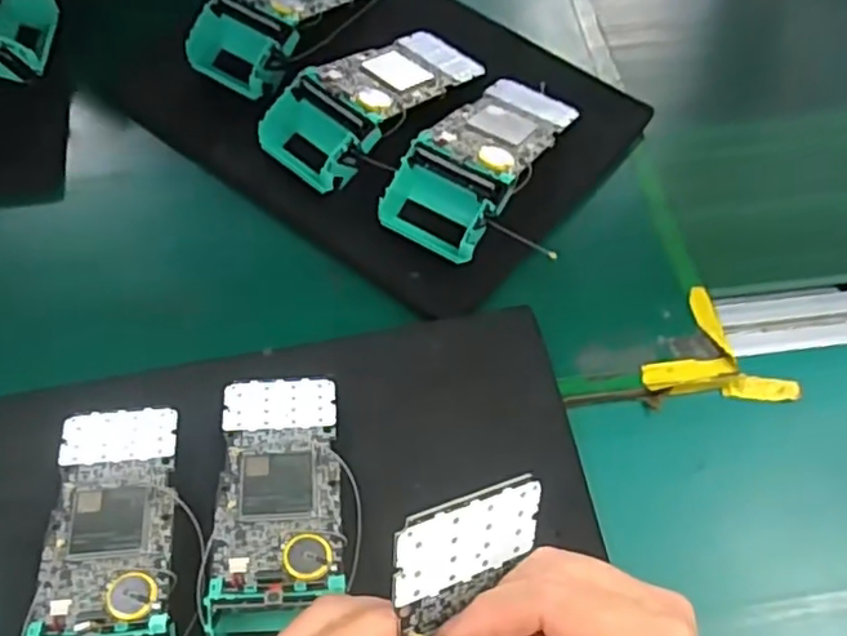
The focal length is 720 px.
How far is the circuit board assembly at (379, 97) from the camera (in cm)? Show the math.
Edge pixels: (278, 163), (436, 36)
Actual size ≈ 14.6 cm
Size in pixels = √((436 - 278)² + (163 - 36)²) = 203 px
Depth = focal length × actual size / size in pixels = 720 × 14.6 / 203 = 51.8 cm
